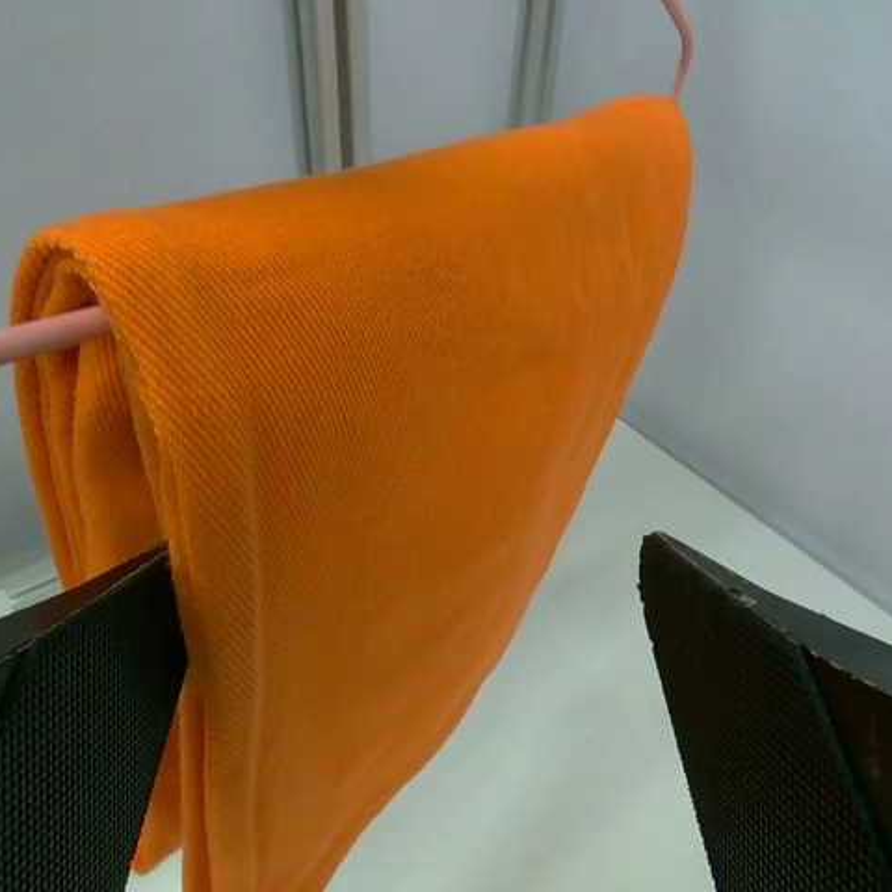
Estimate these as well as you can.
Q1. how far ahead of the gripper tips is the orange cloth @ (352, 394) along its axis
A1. 7mm

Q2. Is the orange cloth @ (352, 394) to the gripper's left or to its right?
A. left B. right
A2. A.

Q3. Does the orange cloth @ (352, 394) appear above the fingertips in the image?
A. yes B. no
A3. A.

